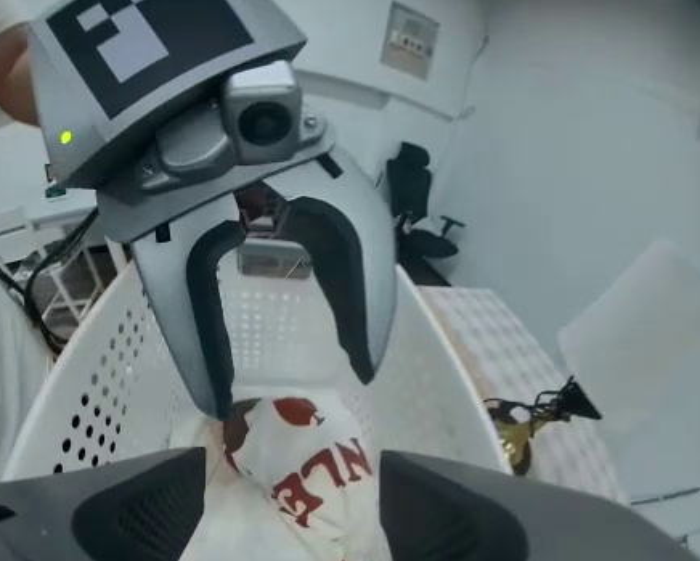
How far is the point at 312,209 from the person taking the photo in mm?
119

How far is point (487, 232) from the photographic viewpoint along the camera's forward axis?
76.71 inches

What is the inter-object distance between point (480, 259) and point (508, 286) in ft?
1.076

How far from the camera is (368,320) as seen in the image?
0.404 feet

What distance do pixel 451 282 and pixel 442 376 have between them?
226.0 centimetres

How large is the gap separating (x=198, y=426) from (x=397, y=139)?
93.42 inches

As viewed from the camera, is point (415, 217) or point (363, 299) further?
point (415, 217)

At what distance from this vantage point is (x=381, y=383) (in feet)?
0.785

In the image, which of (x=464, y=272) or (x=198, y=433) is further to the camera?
(x=464, y=272)

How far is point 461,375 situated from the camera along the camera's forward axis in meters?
0.159

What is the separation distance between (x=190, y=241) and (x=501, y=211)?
2.206m

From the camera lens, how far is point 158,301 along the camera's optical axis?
8.9cm

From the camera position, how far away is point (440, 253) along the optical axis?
211.0 centimetres

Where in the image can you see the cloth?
(280, 515)

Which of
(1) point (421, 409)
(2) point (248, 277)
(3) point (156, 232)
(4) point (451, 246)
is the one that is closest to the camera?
(3) point (156, 232)

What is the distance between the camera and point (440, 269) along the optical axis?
2.384 meters

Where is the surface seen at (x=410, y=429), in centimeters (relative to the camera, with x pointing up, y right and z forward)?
(-12.7, 5.8, 18.9)

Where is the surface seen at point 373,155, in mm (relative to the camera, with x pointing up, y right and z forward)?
(1064, 222, 2050)
